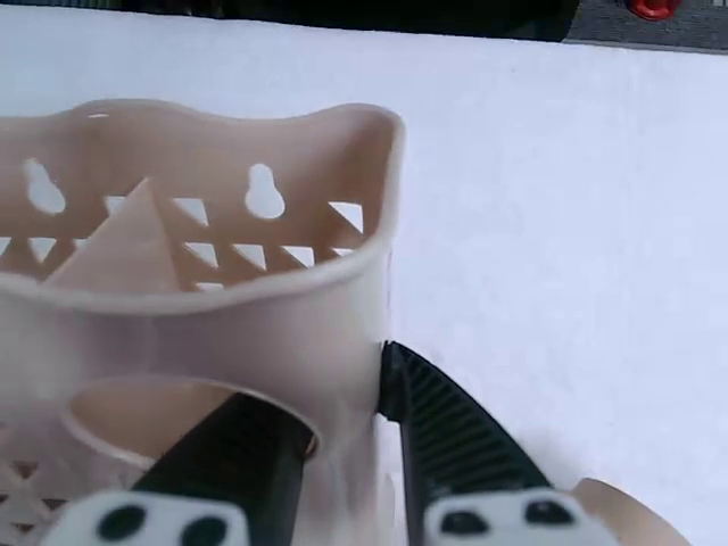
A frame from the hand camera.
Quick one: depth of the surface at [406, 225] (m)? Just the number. 0.297
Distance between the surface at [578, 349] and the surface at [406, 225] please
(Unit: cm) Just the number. 11.6
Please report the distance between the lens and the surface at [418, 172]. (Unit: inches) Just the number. 12.0
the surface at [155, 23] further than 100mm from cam Yes
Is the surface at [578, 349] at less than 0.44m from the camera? Yes
